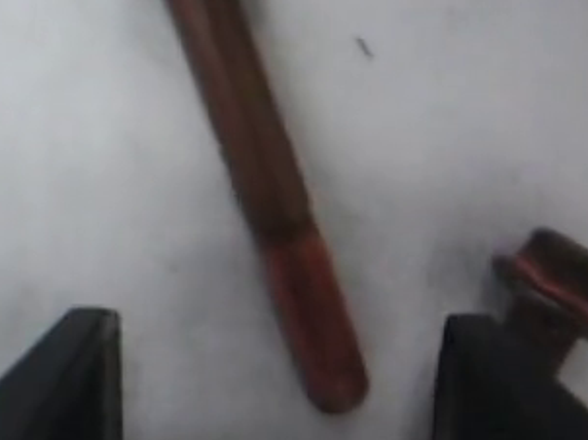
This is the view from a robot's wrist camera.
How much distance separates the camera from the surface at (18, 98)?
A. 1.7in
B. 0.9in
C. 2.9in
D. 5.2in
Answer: D. 5.2in
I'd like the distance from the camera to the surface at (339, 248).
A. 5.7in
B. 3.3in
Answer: A. 5.7in
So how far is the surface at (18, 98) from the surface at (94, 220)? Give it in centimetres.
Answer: 2.0cm
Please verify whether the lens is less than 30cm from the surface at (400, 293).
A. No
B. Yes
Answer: B. Yes
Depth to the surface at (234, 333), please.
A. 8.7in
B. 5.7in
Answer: B. 5.7in
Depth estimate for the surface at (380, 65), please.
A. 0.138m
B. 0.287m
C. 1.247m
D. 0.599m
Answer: A. 0.138m
